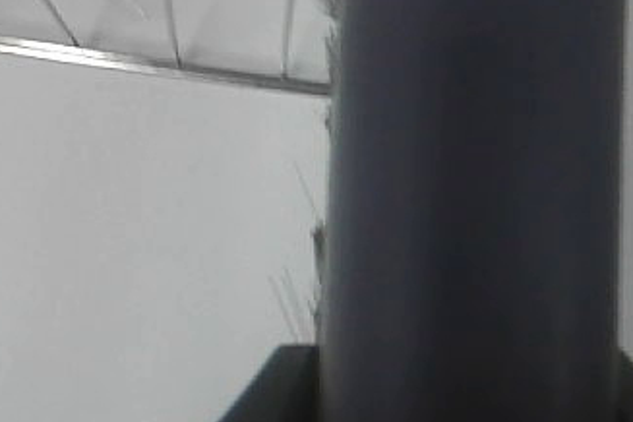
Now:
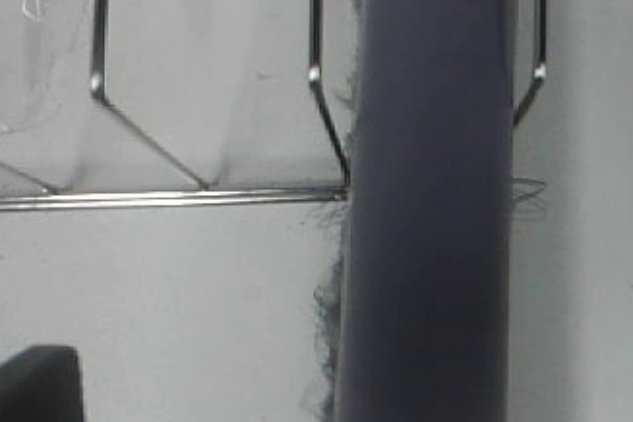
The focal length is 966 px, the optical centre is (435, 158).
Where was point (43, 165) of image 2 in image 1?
[167, 47]
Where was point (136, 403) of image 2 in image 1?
[208, 227]
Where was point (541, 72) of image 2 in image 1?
hidden
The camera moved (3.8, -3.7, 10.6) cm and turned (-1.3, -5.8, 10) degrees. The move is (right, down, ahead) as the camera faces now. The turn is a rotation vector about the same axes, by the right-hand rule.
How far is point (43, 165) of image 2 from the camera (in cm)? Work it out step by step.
In image 1: (167, 47)
Lens distortion: small
With the camera's turn undone = (167, 47) rotated by (1.3, 5.8, -10) degrees = (252, 67)
Shift in x = 252 − 43 = 209 px
Pixels from centre = 252 − 435 = -183 px
Depth = (focal length × move right − pixels from centre × move ahead) / shift = (966 × 3.8 − (-183) × 10.6) / 209 = (3670.8 − (-1939.8)) / 209 = 5610.6 / 209 = 26.8 cm
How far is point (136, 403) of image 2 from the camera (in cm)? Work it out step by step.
In image 1: (208, 227)
Lens distortion: small
With the camera's turn undone = (208, 227) rotated by (1.3, 5.8, -10) degrees = (322, 233)
Shift in x = 322 − 136 = 186 px
Pixels from centre = 322 − 435 = -113 px
Depth = (focal length × move right − pixels from centre × move ahead) / shift = (966 × 3.8 − (-113) × 10.6) / 186 = (3670.8 − (-1197.8)) / 186 = 4868.6 / 186 = 26.2 cm
